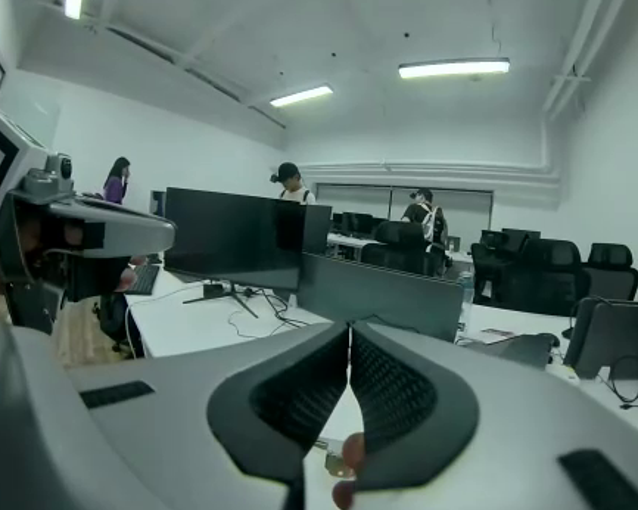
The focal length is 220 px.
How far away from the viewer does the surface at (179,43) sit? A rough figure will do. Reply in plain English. Somewhere near 2.3m.
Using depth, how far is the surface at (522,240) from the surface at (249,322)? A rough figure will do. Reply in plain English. Around 2.7m.
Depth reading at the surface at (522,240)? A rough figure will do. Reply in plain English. Around 1.9m.
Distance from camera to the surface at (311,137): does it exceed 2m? yes
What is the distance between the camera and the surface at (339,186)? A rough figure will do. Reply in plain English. Depth: 4.6m.
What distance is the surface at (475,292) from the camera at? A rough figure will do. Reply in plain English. It's about 2.1m away.
